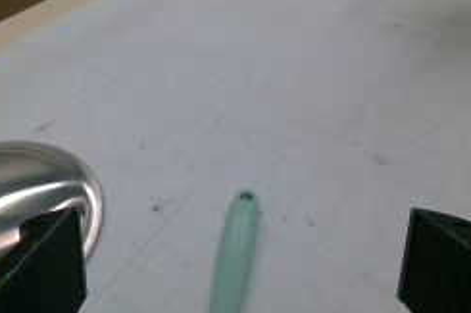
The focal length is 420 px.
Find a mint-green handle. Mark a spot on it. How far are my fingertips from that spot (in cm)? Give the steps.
Where the fingertips would meet: at (237, 238), depth ~ 11.4 cm
Mint-green handle: at (237, 246), depth ~ 22.6 cm
Forward = object depth - fingertip depth = 22.6 - 11.4 = 11.2 cm
Right of the fingertips ~ 0.9 cm
Down from the fingertips ~ 1.2 cm
Straight-line distance = sqrt(forward**2 + right**2 + down**2) = sqrt(11.2**2 + 0.9**2 + 1.2**2) = 11.3 cm
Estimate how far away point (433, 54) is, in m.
0.36
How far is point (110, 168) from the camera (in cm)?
27.0
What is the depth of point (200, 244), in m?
0.23
